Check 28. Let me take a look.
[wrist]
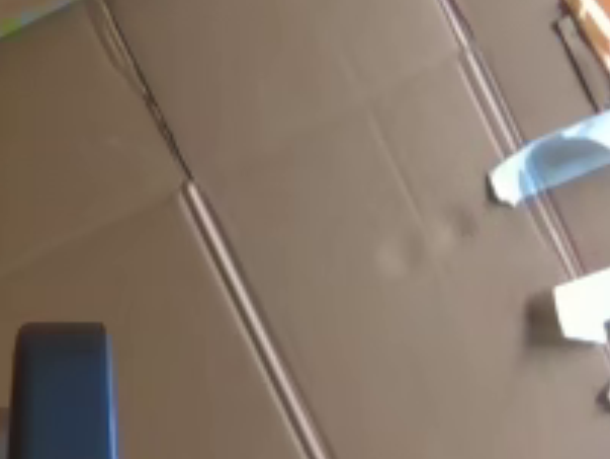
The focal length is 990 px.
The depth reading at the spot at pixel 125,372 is ninety-eight centimetres.
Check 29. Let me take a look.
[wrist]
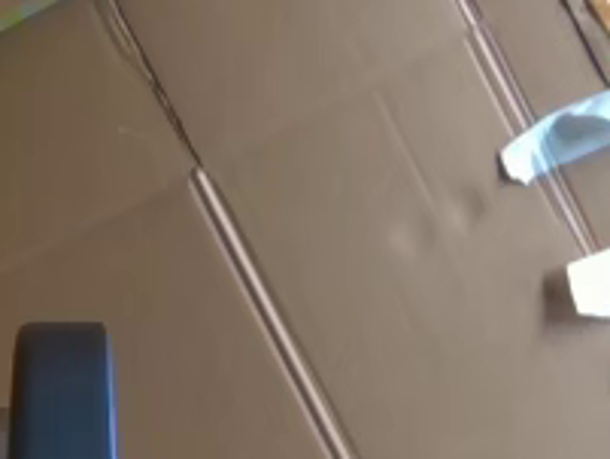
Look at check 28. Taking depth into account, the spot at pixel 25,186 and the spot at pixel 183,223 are sixteen centimetres apart.
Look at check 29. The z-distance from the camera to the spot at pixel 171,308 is one hundred centimetres.
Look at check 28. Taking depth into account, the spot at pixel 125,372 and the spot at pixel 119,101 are twenty-seven centimetres apart.
